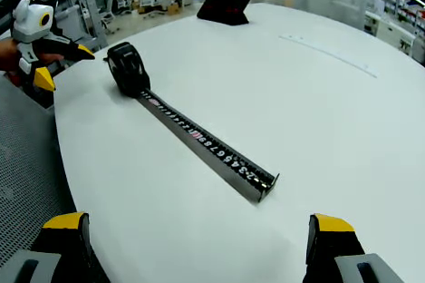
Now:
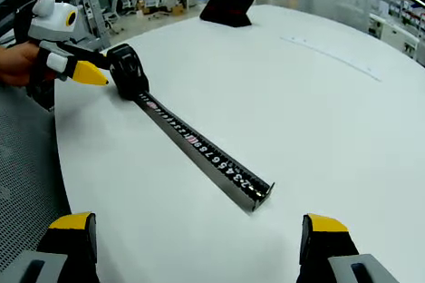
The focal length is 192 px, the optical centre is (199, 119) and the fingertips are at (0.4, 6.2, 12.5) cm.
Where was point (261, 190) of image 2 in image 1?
[266, 181]
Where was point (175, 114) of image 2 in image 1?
[178, 111]
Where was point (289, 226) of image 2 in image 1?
[293, 217]
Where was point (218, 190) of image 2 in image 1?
[223, 183]
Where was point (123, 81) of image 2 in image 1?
[124, 78]
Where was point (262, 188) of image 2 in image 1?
[267, 179]
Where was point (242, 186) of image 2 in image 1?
[248, 178]
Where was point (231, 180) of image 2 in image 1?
[237, 173]
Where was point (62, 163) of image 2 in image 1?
[64, 162]
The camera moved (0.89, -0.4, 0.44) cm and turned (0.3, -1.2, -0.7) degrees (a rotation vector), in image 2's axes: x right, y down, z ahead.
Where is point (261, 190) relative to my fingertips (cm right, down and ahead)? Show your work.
Same point in image 1: (266, 181)
Lens distortion: small
With the camera's turn undone = (266, 181) rotated by (-0.3, 1.2, 0.7) degrees = (270, 183)
Disparity in x = 270 - 261 = 9 px, too small to triangulate
Estimated depth: about 15.4 cm
Right of the camera: about 5.5 cm
Down from the camera: about 6.1 cm
Offset = (right, down, depth) - fingertips = (5.5, 6.1, 15.4) - (0.4, 6.2, 12.5) = (5.1, -0.1, 2.9) cm
Between the fingers? no
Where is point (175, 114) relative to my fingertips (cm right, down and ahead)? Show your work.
Same point in image 1: (178, 111)
Lens distortion: small
With the camera's turn undone = (178, 111) rotated by (-0.3, 1.2, 0.7) degrees = (182, 112)
Disparity in x = 182 - 175 = 7 px, too small to triangulate
Estimated depth: about 25.8 cm
Right of the camera = (x - centre x) * depth / focal length = (175 - 199) * 25.8 / 192 = -3.2 cm
Down from the camera = (y - centre y) * depth / focal length = (114 - 119) * 25.8 / 192 = -0.7 cm
Offset = (right, down, depth) - fingertips = (-3.2, -0.7, 25.8) - (0.4, 6.2, 12.5) = (-3.6, -6.9, 13.3) cm
Between the fingers? no
